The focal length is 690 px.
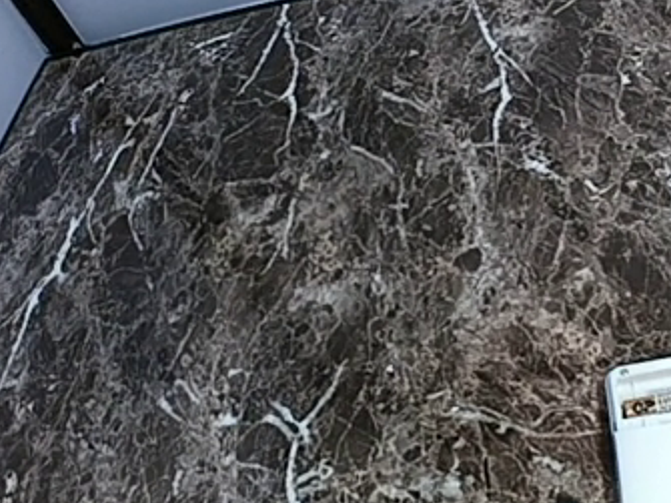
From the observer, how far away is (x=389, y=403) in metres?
0.367

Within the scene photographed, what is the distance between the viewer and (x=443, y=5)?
20.96 inches

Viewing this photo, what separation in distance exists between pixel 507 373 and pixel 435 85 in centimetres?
22.8

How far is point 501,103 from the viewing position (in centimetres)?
45.5

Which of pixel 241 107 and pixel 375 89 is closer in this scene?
pixel 375 89

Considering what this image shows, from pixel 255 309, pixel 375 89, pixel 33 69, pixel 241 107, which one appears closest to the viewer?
pixel 255 309

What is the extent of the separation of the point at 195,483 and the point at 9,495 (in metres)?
0.144

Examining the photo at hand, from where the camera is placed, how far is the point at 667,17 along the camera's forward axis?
44.8cm

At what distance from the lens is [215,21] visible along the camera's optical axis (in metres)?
0.632

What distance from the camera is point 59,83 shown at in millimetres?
669

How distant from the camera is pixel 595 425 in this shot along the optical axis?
0.323 m

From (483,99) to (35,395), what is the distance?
1.239ft

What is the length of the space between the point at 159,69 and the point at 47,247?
203 mm

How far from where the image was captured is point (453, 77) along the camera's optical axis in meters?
0.485

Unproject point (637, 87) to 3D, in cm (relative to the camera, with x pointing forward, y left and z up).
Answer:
(42.4, -20.5, 10.6)

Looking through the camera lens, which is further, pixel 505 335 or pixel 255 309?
pixel 255 309

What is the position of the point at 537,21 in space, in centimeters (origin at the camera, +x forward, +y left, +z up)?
(48.7, -15.5, 17.2)

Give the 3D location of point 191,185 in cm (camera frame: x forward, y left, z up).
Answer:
(51.1, 10.9, 4.9)

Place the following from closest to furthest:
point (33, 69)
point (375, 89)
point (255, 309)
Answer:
point (255, 309), point (375, 89), point (33, 69)

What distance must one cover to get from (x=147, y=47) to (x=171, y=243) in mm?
264

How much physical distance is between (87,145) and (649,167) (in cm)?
46.3

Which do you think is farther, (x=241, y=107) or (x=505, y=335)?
(x=241, y=107)

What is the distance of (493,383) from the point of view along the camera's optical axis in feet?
1.160
